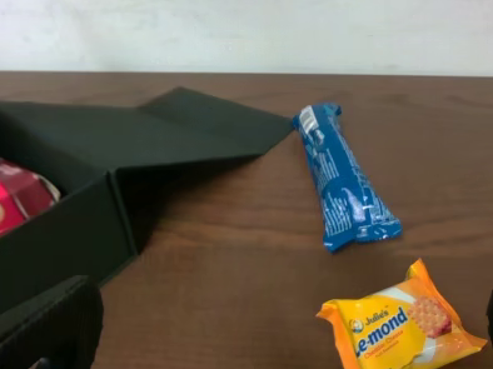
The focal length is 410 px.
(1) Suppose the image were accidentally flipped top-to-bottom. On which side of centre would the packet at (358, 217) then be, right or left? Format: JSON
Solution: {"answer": "right"}
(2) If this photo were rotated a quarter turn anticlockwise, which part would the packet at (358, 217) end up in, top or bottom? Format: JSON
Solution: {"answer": "top"}
